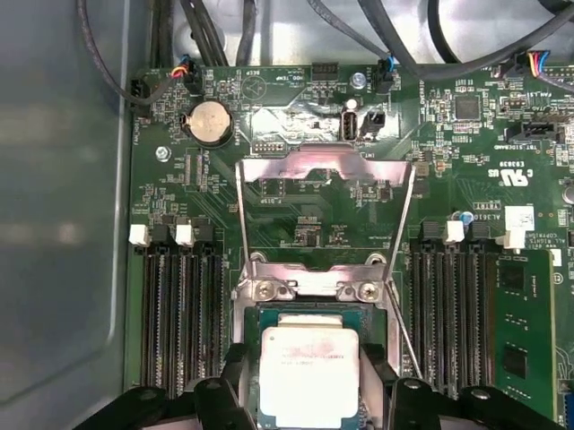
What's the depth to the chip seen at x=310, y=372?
15.4 cm

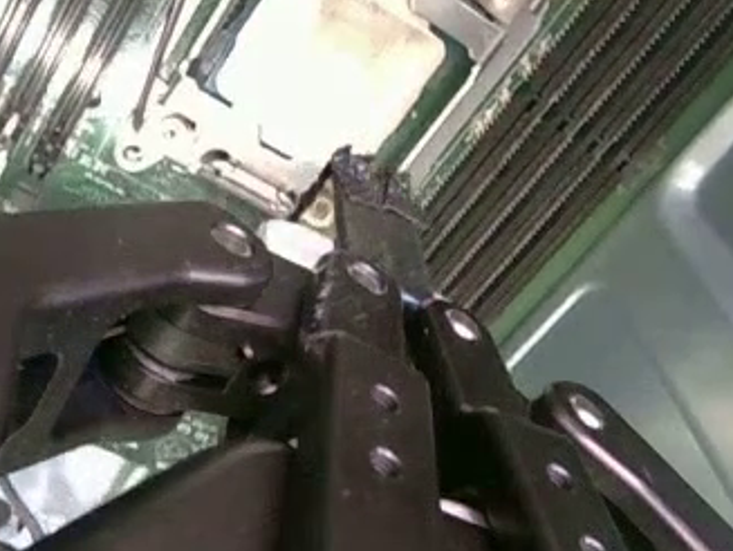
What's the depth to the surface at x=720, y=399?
19.1 cm

